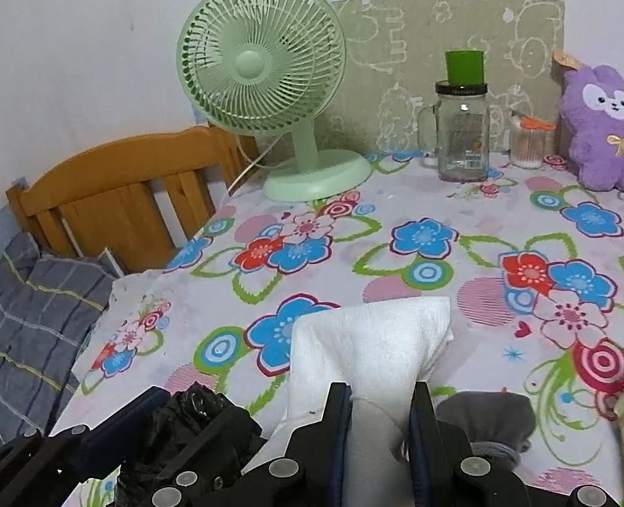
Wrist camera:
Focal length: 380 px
How far is pixel <507, 222> from where the picture was taken (centimetres)?
About 39.5 centimeters

How far is pixel <615, 72> from where the picture was taken (centimetres)?
About 41.3 centimeters

How far is pixel <378, 21> from where the picture was taken (centimetres)?
About 53.0 centimeters

How far is pixel <59, 244> from where the picture was taken (centimetres)?
About 104.2 centimeters

